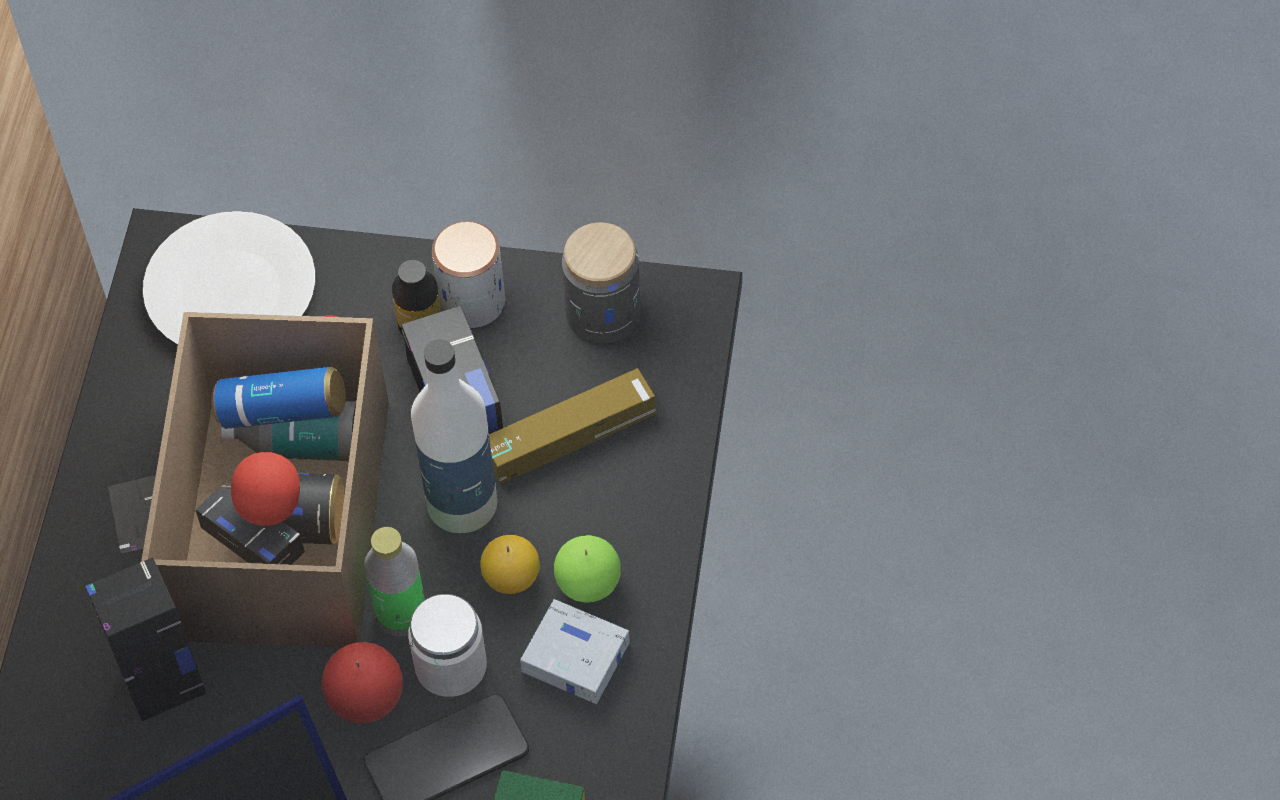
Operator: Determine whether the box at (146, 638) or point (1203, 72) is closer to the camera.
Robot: The box at (146, 638).
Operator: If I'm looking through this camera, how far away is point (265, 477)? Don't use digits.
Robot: Two hundred seventy-eight centimetres.
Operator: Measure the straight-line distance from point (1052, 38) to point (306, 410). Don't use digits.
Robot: One hundred sixty-nine centimetres.
